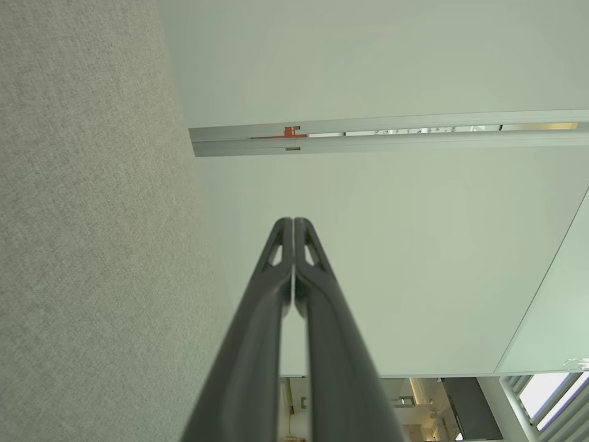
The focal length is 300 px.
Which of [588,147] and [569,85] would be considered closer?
[569,85]

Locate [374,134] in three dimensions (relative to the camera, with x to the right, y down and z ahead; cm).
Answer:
(18.1, -19.5, 67.2)

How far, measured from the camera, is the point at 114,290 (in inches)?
8.49

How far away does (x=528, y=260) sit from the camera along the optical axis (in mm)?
845

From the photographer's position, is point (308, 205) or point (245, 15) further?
point (308, 205)

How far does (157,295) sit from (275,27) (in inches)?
21.28

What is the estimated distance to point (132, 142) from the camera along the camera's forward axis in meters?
0.24

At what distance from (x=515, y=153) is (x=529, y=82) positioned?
156mm

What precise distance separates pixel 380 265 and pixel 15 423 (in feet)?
2.73

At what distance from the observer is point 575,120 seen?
642 millimetres

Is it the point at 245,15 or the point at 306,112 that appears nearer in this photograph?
the point at 245,15

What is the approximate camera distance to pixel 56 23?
0.537 feet

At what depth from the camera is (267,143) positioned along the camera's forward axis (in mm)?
691

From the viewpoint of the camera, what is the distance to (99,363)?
0.20m

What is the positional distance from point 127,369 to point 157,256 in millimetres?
96

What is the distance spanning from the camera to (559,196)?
73.9 centimetres

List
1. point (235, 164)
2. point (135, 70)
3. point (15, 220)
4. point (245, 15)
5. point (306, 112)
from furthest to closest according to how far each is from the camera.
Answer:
point (235, 164)
point (306, 112)
point (245, 15)
point (135, 70)
point (15, 220)

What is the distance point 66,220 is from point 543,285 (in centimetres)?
116.2

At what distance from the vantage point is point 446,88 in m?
0.61

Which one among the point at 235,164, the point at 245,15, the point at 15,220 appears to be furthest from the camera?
the point at 235,164

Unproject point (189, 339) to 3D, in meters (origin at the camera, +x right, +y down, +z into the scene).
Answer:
(-0.122, 0.138, 0.346)

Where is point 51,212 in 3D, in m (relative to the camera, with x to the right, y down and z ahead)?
(-0.139, -0.005, 0.162)

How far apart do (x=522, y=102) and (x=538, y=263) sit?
0.48 meters
